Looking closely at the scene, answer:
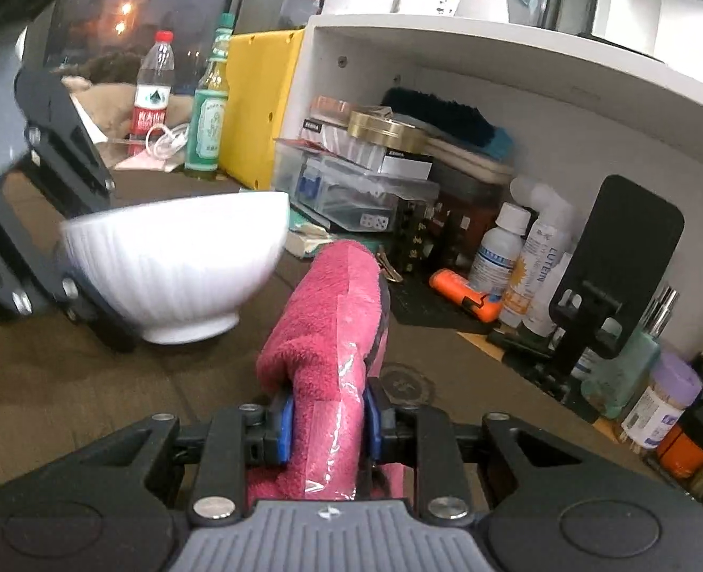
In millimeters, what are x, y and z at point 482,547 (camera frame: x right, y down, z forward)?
(20, 38, 49)

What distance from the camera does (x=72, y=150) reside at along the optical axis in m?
0.16

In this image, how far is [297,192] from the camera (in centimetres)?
42.1

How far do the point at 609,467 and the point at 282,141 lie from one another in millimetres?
439

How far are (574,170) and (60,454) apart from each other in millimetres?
472

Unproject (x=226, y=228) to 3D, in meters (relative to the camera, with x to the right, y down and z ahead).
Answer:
(-0.056, -0.026, 0.175)

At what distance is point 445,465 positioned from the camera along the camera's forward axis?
0.07 m

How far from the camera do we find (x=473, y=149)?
1.326 ft

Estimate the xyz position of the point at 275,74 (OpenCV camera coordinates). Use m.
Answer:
(-0.090, -0.260, 0.442)

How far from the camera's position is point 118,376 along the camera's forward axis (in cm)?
18.2

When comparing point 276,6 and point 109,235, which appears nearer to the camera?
point 109,235

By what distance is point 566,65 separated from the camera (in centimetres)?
22.6

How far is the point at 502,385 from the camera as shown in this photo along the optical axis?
269 mm

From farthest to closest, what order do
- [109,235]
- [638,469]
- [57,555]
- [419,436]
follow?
[638,469] → [109,235] → [419,436] → [57,555]

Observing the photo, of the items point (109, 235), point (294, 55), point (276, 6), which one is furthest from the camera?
point (276, 6)

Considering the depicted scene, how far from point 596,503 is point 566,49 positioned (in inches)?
10.16

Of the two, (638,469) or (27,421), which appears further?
(638,469)

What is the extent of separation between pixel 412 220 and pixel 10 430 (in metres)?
0.35

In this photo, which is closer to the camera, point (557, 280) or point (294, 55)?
point (557, 280)

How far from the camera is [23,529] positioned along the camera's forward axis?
38mm

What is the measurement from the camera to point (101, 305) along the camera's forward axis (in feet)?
0.53

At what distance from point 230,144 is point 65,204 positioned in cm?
39.9

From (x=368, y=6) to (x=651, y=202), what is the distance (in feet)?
1.15
